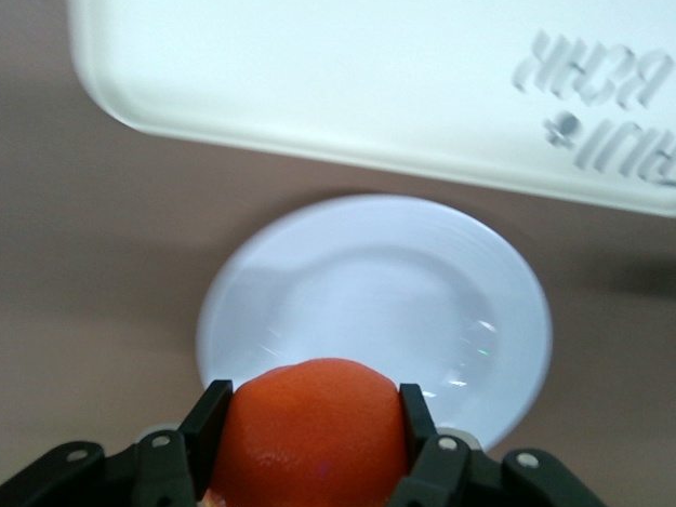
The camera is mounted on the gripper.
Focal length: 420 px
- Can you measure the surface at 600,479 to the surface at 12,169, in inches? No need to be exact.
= 19
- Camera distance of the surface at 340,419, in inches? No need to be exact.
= 5
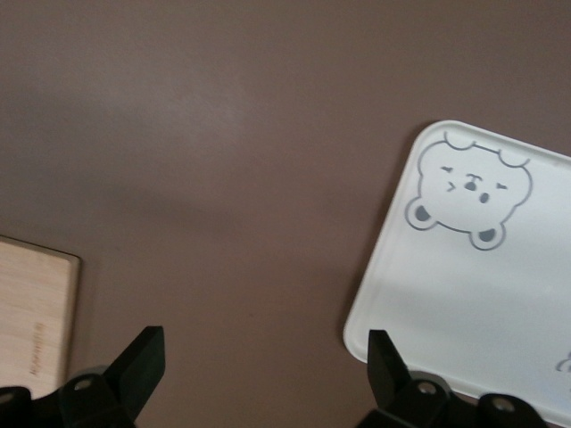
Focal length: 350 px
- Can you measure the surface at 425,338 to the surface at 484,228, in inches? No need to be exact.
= 5
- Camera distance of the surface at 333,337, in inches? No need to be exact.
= 15
